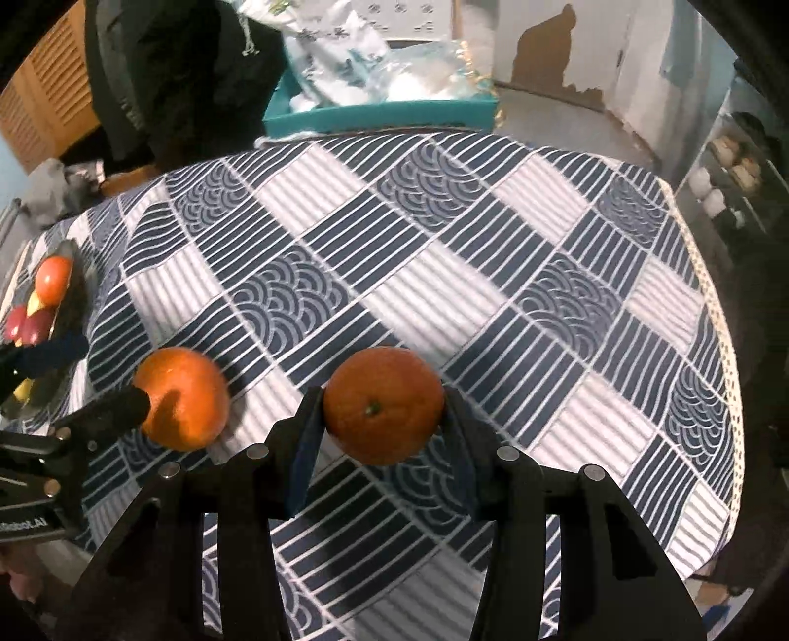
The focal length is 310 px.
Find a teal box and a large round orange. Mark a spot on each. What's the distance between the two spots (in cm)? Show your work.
Teal box: pixel (475, 112), depth ~ 35.3 cm
Large round orange: pixel (384, 397), depth ~ 9.5 cm
Gap in the image plane ~ 35.2 cm
Depth gap = 35.3 - 9.5 = 25.8 cm
Straight-line distance = sqrt(gap in the image plane**2 + depth gap**2) = sqrt(35.2**2 + 25.8**2) = 43.6 cm
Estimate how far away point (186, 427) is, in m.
0.131
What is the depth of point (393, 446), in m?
0.094
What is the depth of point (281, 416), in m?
0.174
